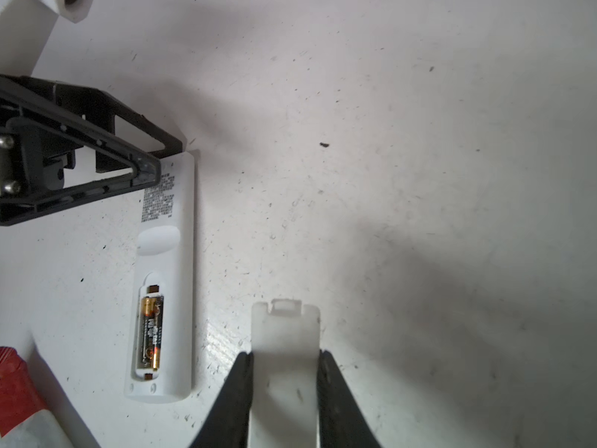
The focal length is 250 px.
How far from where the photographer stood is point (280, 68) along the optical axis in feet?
0.743

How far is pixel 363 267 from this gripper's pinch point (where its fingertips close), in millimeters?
94

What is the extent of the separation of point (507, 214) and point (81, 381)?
1.125 feet

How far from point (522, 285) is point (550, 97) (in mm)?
114

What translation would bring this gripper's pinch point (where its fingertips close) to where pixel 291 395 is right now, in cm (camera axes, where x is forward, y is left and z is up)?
(-0.9, -0.4, -0.5)

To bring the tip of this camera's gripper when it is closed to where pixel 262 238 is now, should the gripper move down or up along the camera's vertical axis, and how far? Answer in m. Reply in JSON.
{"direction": "up", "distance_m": 0.039}

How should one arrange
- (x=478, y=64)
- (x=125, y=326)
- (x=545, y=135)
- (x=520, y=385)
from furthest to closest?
(x=125, y=326) > (x=478, y=64) > (x=545, y=135) > (x=520, y=385)

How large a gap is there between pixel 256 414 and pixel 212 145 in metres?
0.202

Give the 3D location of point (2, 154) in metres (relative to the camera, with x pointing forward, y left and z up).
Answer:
(0.113, 0.143, 0.031)

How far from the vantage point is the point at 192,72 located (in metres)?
0.255

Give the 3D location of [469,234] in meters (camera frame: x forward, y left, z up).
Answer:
(0.161, -0.105, -0.006)

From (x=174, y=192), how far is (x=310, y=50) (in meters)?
0.168

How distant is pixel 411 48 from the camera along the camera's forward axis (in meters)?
0.199

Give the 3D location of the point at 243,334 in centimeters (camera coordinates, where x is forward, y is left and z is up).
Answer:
(18.2, 4.0, -7.5)

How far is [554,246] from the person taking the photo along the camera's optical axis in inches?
5.91

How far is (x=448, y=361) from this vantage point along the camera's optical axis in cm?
15.0

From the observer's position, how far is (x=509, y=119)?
0.171 meters

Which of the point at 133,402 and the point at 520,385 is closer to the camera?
the point at 520,385

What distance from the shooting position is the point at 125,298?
0.214 meters

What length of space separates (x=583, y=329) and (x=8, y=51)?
0.341 m

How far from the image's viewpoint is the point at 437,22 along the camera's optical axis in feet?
0.653

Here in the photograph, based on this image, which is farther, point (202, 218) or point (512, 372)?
point (202, 218)

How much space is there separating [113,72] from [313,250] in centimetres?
32.3

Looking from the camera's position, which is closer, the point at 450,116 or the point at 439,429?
the point at 439,429

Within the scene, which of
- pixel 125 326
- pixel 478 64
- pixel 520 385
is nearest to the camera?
pixel 520 385

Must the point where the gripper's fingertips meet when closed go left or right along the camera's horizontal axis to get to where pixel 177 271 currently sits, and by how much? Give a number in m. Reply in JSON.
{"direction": "left", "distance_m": 0.086}

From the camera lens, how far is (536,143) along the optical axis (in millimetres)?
164
